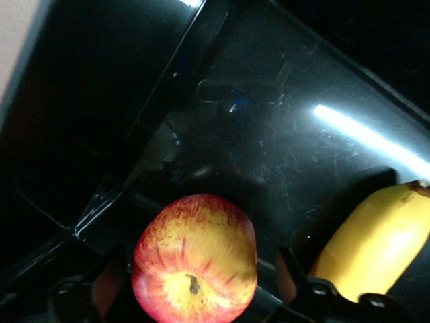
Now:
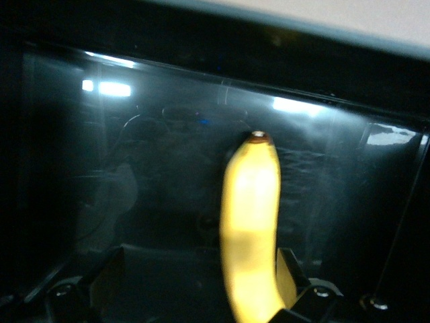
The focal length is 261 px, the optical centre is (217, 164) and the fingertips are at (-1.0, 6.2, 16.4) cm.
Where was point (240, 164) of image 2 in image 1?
[399, 210]
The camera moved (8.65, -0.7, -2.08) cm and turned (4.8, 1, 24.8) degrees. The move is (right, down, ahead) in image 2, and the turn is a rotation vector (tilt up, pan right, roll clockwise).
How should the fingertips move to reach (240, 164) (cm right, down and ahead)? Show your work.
In image 1: (399, 210)
Lens distortion: small
With the camera's turn undone = (399, 210) rotated by (-4.8, -1, -24.8) degrees = (400, 152)
Disparity in x = 400 − 240 = 160 px
Pixels from centre = 400 − 217 = 183 px
Depth = (focal length × move right − pixels from centre × move ahead) ÷ disparity = (261 × 8.65 − 183 × (-2.08)) ÷ 160 = (2257.65 − (-380.64)) ÷ 160 = 2638.29 ÷ 160 = 16.5 cm
Right of the camera = (x − centre x) × depth ÷ focal length = (240 − 217) × 16.5 ÷ 261 = 1.5 cm
Down from the camera = (y − centre y) × depth ÷ focal length = (164 − 164) × 16.5 ÷ 261 = 0.0 cm
Offset = (right, down, depth) − fingertips = (1.5, 0.0, 16.5) − (-1.0, 6.2, 16.4) = (2.5, -6.2, 0.1) cm
Would closing now pinch that exact spot? no
